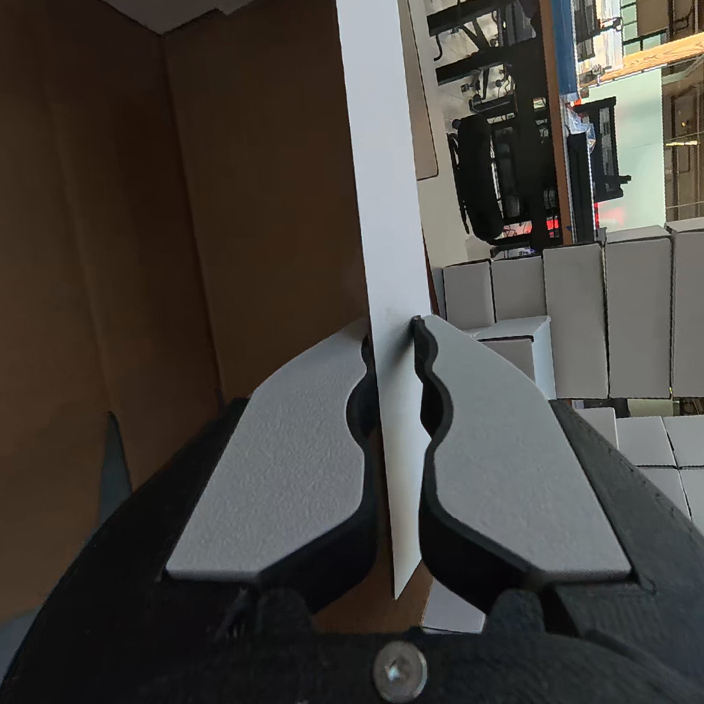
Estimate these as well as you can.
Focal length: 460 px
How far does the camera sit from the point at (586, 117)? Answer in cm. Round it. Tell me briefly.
200 centimeters from the camera.
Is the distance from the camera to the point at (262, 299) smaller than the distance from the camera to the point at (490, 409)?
No.
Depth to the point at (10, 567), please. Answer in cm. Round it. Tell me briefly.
Its depth is about 14 centimeters.
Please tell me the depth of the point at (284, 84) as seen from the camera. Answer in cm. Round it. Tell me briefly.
The camera is 16 centimeters from the point at (284, 84).
